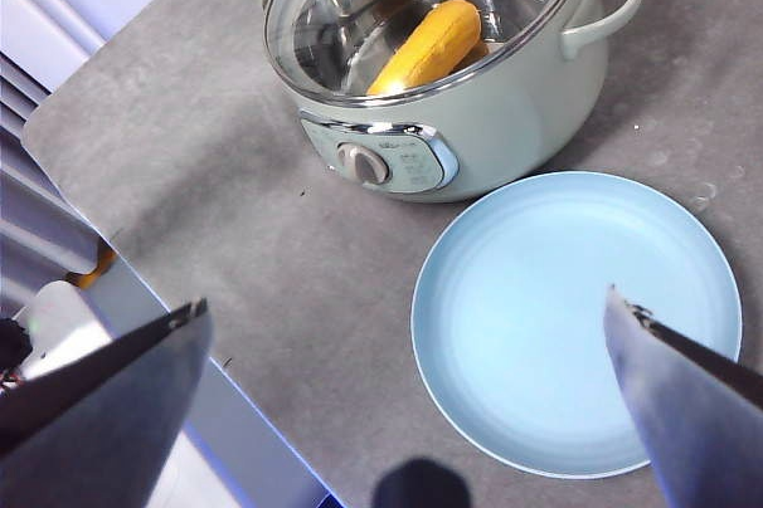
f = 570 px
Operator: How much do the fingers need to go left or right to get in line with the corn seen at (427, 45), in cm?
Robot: right 1.2 cm
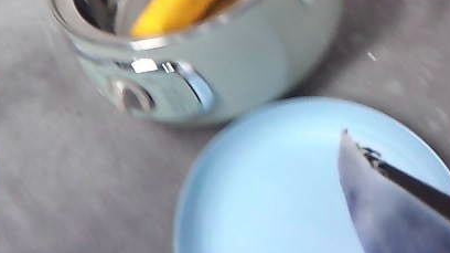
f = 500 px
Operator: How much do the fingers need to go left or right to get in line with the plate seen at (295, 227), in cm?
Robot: right 9.3 cm
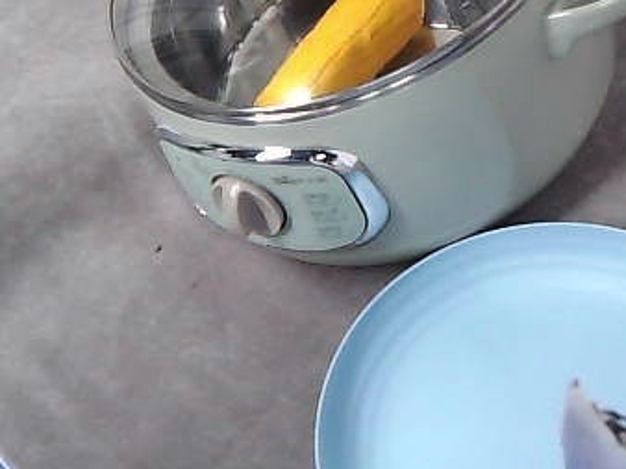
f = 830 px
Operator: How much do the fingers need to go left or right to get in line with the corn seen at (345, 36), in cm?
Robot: right 3.4 cm
